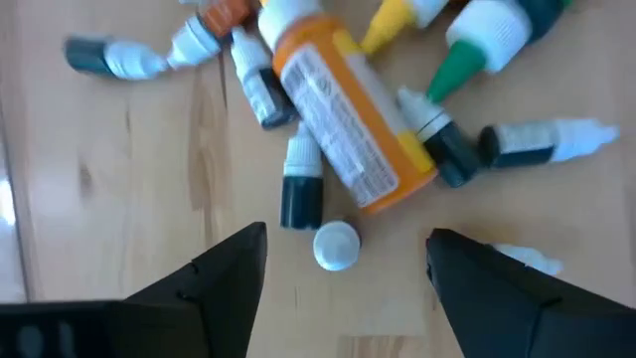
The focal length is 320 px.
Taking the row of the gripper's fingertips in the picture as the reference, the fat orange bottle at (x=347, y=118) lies above it.
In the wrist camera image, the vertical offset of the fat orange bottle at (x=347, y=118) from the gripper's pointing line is 37 mm up.
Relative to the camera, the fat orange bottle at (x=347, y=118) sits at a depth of 116 mm.
